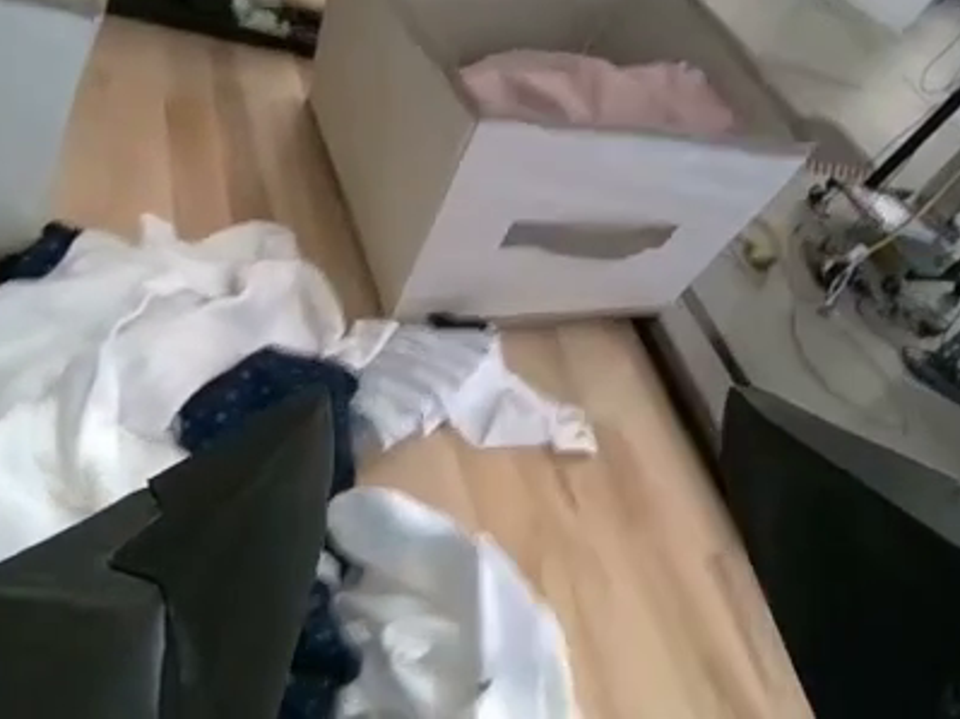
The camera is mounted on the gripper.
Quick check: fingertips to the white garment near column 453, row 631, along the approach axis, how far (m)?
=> Around 0.192 m forward.
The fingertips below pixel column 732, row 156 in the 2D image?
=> Yes.
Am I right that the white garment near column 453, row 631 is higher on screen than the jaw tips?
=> No.
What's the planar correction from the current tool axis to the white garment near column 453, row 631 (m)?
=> It's 0.007 m left and 0.226 m down.
